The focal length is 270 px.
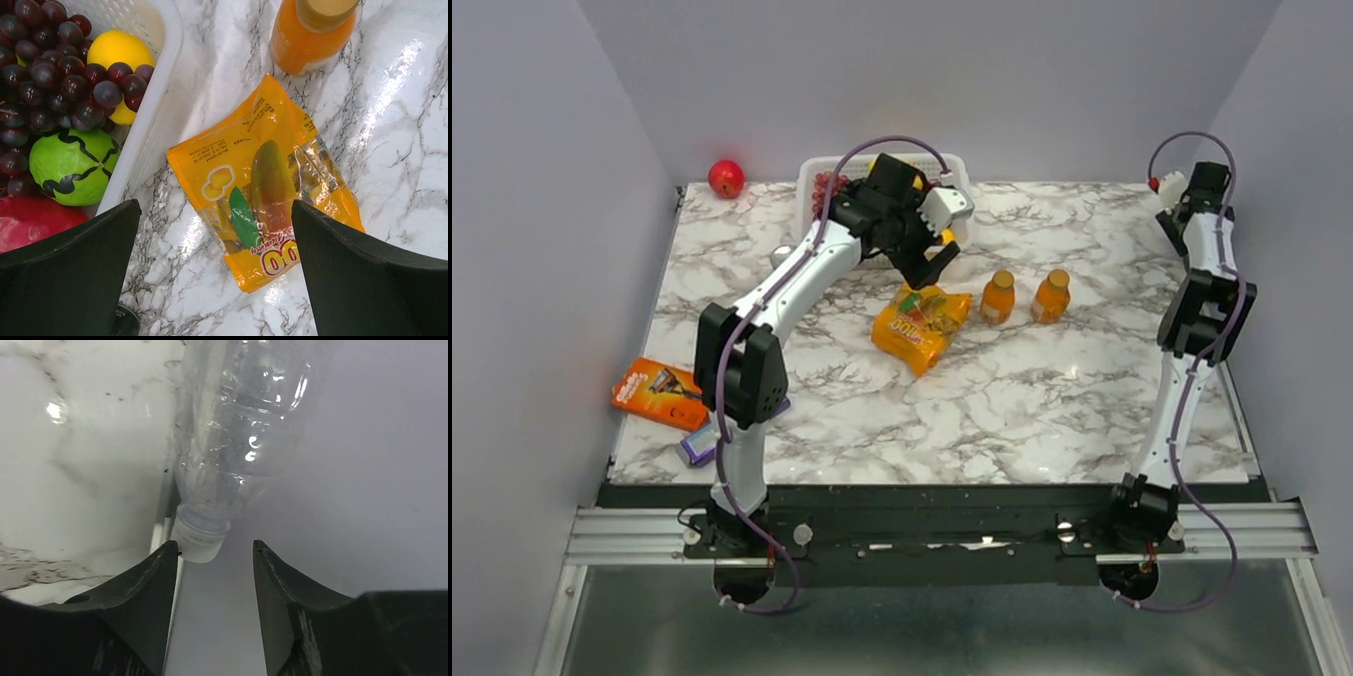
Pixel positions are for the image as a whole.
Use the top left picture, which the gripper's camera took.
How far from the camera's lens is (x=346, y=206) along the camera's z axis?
24.4 cm

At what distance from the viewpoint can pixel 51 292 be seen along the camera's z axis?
77 millimetres

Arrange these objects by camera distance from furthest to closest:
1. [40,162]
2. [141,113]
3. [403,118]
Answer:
[403,118] > [40,162] > [141,113]

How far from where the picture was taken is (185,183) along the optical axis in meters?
0.25

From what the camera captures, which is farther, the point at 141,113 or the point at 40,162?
the point at 40,162

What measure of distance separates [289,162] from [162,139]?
5.82 inches

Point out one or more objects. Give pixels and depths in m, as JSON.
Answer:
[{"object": "lemon", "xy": [119, 50], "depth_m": 0.235}, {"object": "yellow snack bag", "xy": [262, 183], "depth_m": 0.234}, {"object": "white basket", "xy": [157, 91], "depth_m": 0.202}]

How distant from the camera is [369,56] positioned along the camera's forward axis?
0.28m

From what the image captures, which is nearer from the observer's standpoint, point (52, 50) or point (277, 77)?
point (52, 50)

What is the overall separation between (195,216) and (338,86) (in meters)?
0.21

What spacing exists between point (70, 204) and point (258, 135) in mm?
188

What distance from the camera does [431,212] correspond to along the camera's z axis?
29.5 cm

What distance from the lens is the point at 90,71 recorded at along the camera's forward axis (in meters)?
0.22

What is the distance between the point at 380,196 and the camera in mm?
298

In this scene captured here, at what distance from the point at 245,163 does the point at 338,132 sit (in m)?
0.13

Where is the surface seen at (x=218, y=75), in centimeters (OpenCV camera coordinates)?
(-0.9, -10.4, 29.9)

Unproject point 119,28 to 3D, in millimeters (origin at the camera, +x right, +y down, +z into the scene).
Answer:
(-101, -136, 258)

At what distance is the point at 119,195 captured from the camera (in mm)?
214
